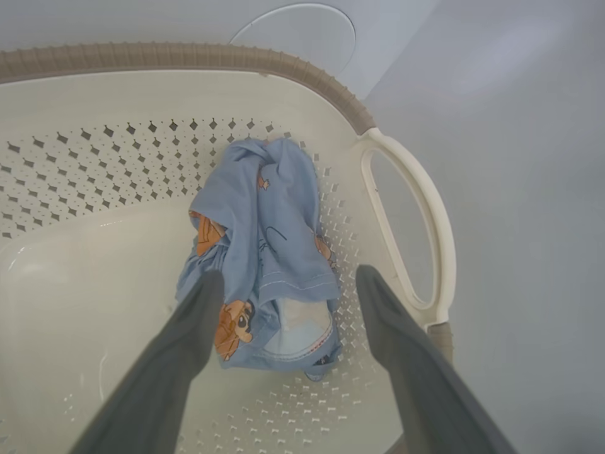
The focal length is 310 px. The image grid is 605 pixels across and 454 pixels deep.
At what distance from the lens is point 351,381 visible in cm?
20.6

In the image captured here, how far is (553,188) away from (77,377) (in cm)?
58.3

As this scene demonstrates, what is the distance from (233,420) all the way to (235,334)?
3.03 inches

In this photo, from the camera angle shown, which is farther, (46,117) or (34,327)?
(34,327)

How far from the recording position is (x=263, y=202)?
214mm

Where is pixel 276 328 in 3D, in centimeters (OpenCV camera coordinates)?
(-1.8, 7.0, 20.9)

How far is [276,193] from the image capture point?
0.700 ft

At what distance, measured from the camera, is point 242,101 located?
0.654 feet

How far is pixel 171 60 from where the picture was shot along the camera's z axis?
16.5cm

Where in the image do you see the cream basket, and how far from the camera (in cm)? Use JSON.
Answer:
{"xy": [53, 94], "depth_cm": 15.8}

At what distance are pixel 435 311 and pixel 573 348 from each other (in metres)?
0.344

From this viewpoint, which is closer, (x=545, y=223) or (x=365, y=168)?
(x=365, y=168)

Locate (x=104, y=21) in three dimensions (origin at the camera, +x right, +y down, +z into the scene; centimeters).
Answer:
(-11.1, -11.5, 17.2)

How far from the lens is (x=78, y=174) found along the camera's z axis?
0.707ft

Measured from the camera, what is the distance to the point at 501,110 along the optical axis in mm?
435

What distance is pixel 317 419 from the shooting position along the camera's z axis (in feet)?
0.623

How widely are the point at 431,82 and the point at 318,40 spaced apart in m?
0.241

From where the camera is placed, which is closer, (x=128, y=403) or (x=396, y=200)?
(x=128, y=403)
